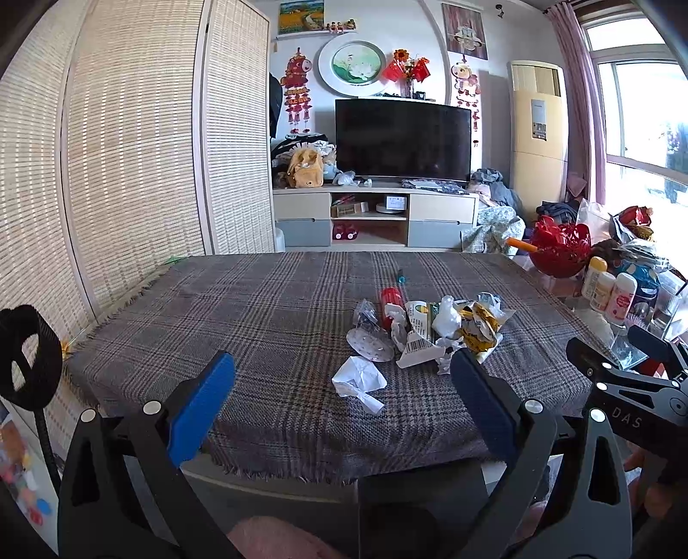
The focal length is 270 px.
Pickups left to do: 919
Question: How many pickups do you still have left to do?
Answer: 919 pickups

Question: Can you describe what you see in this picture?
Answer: Robot gripper arms are in front of a cloth-covered table with a pile of crumpled wrappers and other litter on it, in a living room with a television on a cabinet.

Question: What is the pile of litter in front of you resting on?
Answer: It is resting on a table covered with a dark plaid cloth with fringed edges.

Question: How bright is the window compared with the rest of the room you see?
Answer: The window is much brighter than the rest of the room and looks washed out.

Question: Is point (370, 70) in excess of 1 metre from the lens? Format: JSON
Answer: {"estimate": true}

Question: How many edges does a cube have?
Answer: A cube has 12 edges.

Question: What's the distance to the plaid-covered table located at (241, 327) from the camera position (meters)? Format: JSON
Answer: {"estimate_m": 0.399}

